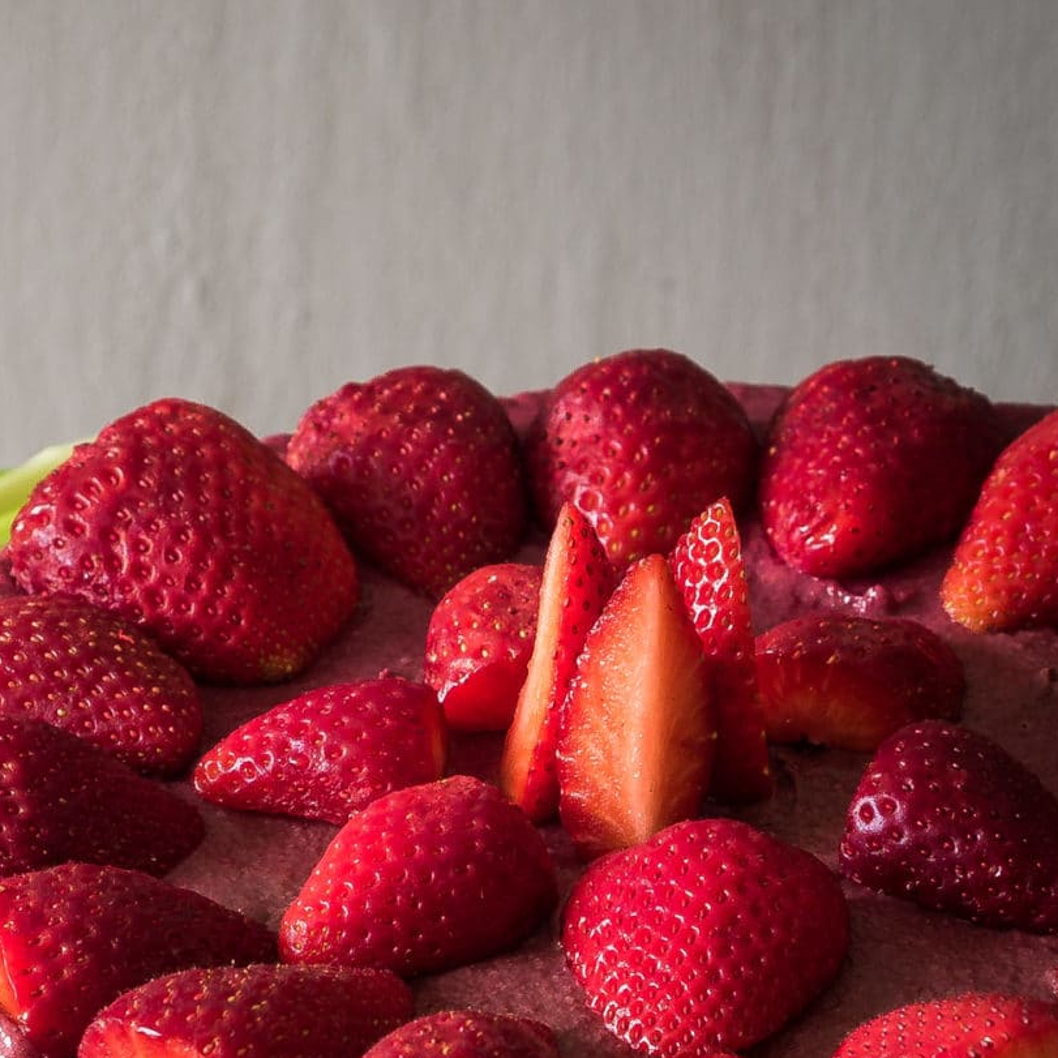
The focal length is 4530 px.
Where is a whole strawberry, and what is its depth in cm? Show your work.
Location: (192, 542)
Opposite edges: (46, 476), (351, 612)
Span in the image = sqrt((351 - 46)**2 + (612 - 476)**2) = 334 px
True span ~ 4.4 cm
Distance from the camera = focal length * true span / span in the image = 4530 * 4.4 / 334 = 59.7 cm
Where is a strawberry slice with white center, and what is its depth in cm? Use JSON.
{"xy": [239, 1048], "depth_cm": 52.2}
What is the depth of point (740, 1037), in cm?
53.6
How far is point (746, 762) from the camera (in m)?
0.573
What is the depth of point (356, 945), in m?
0.548
